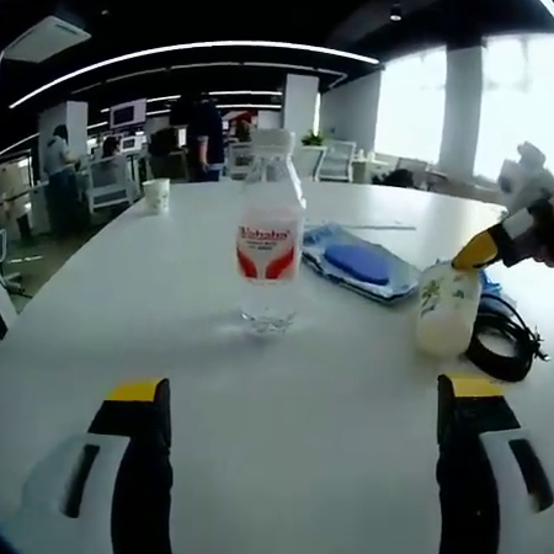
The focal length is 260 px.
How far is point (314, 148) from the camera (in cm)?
202.8
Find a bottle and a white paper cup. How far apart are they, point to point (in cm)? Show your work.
Bottle: at (268, 238), depth ≈ 18.8 cm
White paper cup: at (156, 188), depth ≈ 54.7 cm
Difference across the image ≈ 36.0 cm
Depth difference = 54.7 − 18.8 = 35.9 cm
Distance = √(difference across the image² + depth difference²) = √(36.0² + 35.9²) = 50.8 cm
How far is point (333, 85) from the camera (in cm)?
498.3
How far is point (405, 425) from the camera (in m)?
0.154
